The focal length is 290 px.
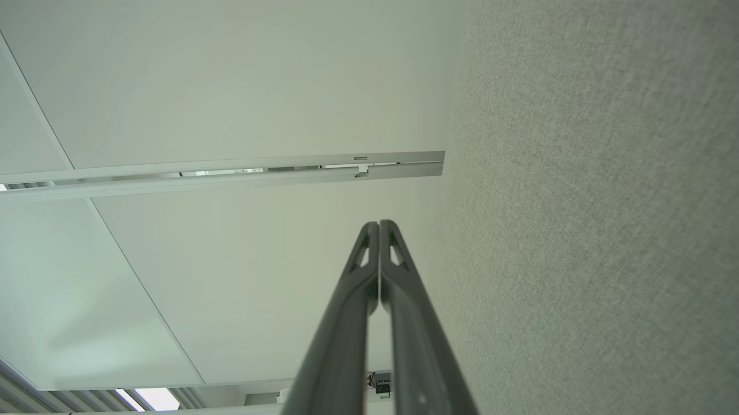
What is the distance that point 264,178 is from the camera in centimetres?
77.0

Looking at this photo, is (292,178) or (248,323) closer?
(292,178)

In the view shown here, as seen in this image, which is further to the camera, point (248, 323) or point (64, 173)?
point (248, 323)

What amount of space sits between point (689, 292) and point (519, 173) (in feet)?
0.408

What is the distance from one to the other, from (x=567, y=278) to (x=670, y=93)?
109 mm

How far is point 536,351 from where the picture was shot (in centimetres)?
20.3

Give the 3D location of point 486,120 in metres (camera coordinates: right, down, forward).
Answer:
(0.110, -0.080, 0.265)

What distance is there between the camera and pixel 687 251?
10.6 centimetres

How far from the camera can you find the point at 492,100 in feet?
0.832

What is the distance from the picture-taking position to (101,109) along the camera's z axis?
0.660 meters

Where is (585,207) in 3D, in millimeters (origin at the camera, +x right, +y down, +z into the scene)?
(119, 0, 155)

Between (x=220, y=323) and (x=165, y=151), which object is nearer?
(x=165, y=151)

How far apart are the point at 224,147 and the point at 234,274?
45.1 cm

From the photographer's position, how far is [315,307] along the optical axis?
3.444 feet

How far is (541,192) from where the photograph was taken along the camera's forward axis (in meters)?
0.190

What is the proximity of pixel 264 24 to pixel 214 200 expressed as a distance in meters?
0.480

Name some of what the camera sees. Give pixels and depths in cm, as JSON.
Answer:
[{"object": "pale panels", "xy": [231, 86], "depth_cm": 65.2}]

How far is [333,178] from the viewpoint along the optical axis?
2.583 feet
